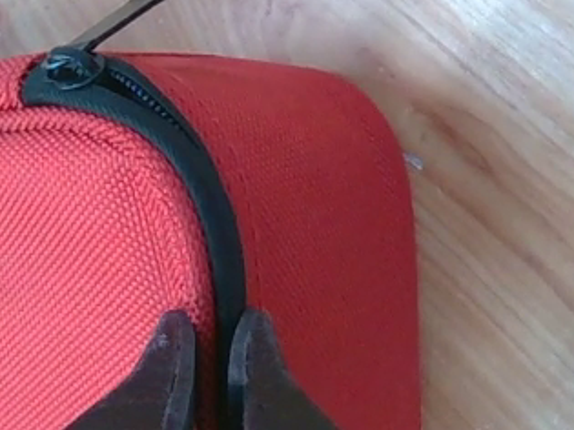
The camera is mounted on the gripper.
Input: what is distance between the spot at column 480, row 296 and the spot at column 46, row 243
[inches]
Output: 4.4
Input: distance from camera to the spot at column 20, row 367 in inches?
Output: 6.4
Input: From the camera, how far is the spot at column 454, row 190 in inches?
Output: 8.2
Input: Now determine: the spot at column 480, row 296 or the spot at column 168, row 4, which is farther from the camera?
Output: spot at column 168, row 4
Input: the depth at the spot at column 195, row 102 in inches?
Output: 5.9
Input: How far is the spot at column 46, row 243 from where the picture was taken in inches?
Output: 6.1
